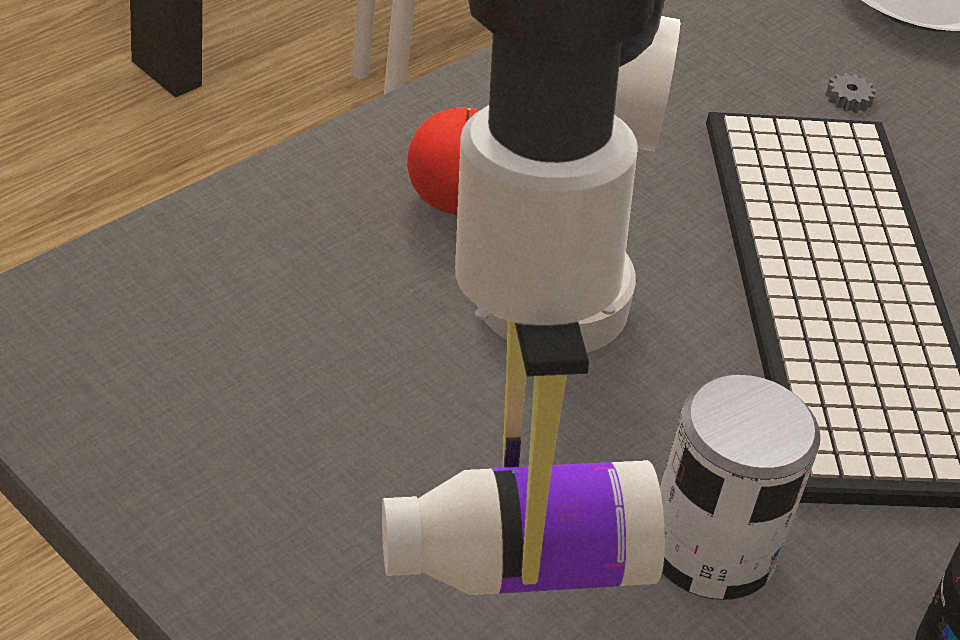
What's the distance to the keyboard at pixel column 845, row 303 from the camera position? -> 45.6 inches
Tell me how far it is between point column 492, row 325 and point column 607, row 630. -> 9.1 inches
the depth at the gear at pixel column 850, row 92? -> 52.7 inches
